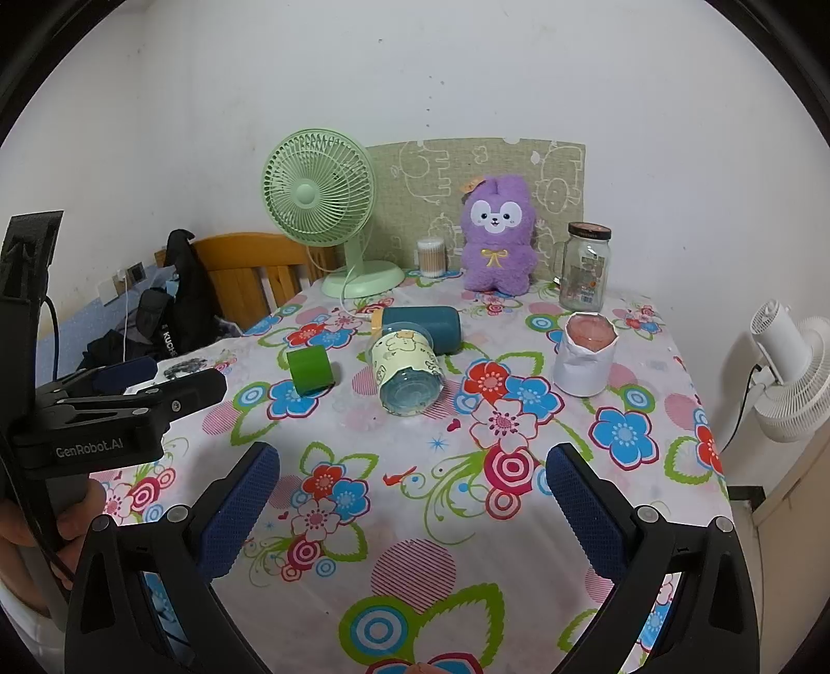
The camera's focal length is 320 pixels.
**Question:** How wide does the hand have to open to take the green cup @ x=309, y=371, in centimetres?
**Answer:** Side to side, the width of the green cup @ x=309, y=371 is about 4.6 centimetres.

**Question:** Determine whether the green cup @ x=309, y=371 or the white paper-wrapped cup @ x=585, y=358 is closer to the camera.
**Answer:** The green cup @ x=309, y=371 and the white paper-wrapped cup @ x=585, y=358 differ in depth, and the closer of them is the white paper-wrapped cup.

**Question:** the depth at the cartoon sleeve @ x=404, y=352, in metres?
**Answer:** The cartoon sleeve @ x=404, y=352 sits 0.297 metres from the camera.

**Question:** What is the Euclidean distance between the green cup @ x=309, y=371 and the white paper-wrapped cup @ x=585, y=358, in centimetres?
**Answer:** The green cup @ x=309, y=371 and the white paper-wrapped cup @ x=585, y=358 sit about 28.7 centimetres from each other.

